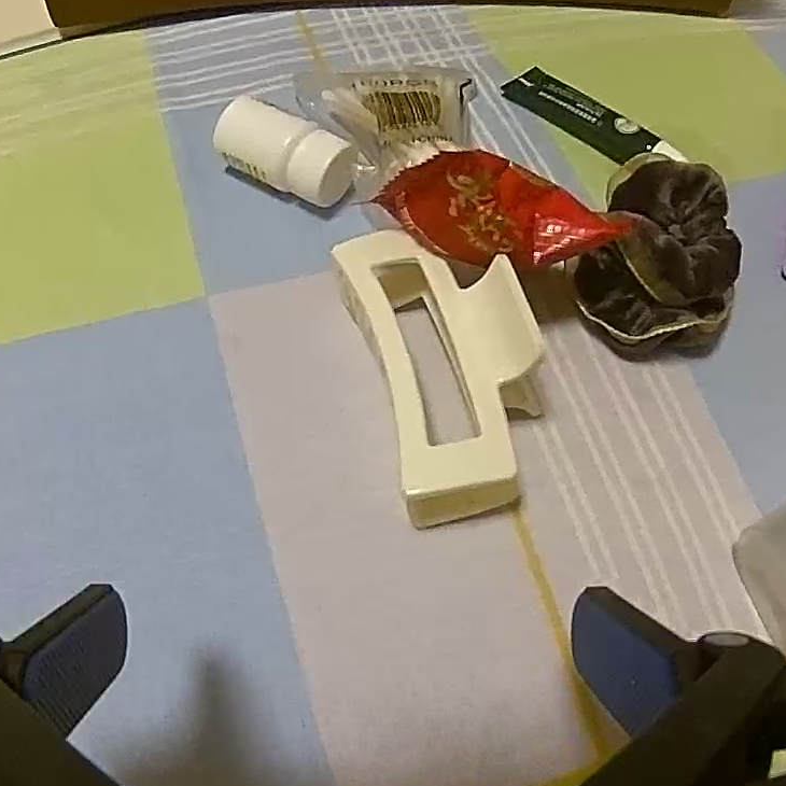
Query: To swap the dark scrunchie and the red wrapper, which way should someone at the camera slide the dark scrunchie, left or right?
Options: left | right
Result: left
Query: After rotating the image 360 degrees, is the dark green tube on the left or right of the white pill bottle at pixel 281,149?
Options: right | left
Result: right
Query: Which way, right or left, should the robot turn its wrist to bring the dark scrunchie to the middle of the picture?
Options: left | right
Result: right
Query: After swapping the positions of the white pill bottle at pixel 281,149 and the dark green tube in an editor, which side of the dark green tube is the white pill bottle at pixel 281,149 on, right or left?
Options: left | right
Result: right
